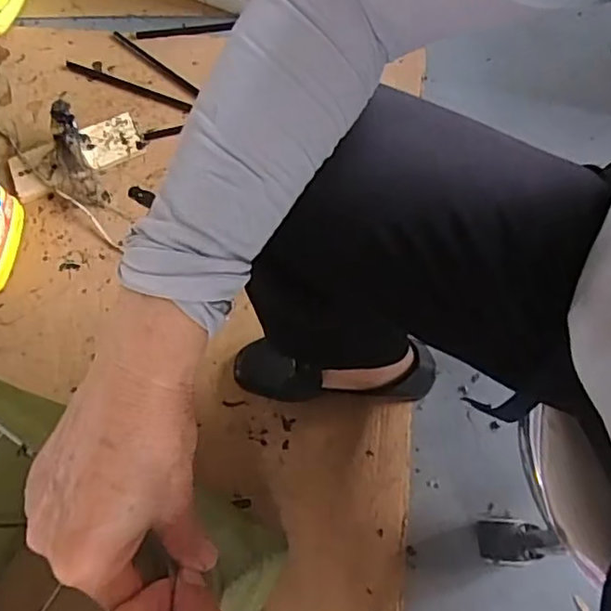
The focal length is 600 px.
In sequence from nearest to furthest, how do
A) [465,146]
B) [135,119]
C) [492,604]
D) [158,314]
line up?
[158,314], [465,146], [492,604], [135,119]

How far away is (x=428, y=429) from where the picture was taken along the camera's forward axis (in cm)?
74.7

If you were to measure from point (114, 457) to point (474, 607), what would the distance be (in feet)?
1.833

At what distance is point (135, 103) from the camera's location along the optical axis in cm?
91.2

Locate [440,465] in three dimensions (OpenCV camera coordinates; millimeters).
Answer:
(154, 178, 734)

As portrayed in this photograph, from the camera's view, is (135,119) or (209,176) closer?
(209,176)

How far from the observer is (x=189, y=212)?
0.882 feet

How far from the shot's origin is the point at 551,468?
0.531 m

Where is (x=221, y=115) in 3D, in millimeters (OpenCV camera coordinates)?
(-40, -89, 271)

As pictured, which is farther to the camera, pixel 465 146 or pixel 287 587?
pixel 287 587

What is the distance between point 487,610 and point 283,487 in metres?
0.245

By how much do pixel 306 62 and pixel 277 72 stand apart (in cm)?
1.6

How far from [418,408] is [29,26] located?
0.882 meters

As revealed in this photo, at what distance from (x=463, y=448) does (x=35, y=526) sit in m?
0.556

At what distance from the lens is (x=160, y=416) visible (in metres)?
0.271

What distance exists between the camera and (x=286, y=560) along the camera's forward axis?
713 millimetres

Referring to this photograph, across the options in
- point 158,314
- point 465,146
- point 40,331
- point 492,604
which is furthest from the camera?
point 40,331

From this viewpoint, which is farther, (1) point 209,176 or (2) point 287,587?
(2) point 287,587

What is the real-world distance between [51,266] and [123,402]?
25.23 inches

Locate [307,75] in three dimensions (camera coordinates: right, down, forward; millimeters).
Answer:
(1, -109, 272)

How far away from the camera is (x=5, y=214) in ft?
2.619

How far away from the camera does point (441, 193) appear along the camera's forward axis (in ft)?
1.207

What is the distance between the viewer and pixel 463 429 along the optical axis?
742mm
